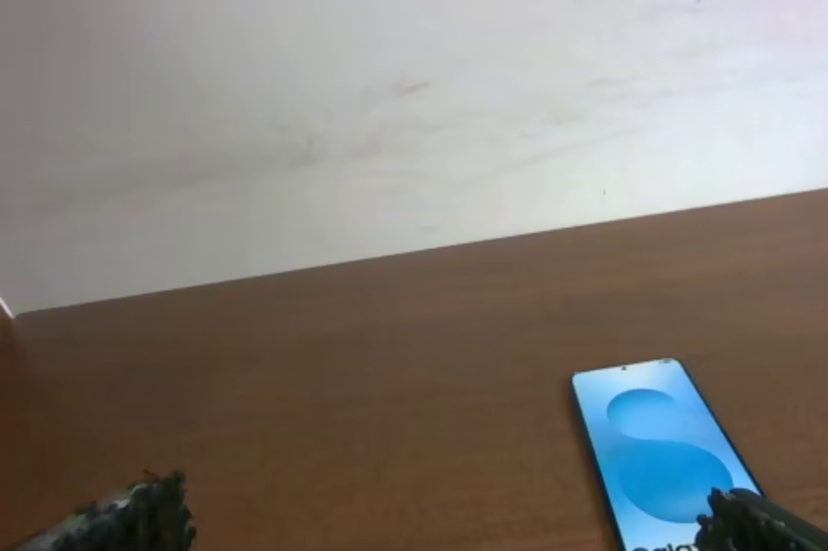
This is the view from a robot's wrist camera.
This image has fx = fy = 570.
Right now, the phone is 9.8 inches from the gripper tips.
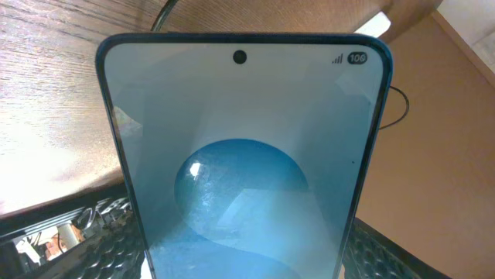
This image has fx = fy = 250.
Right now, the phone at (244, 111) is 1.9 inches from the gripper tips.
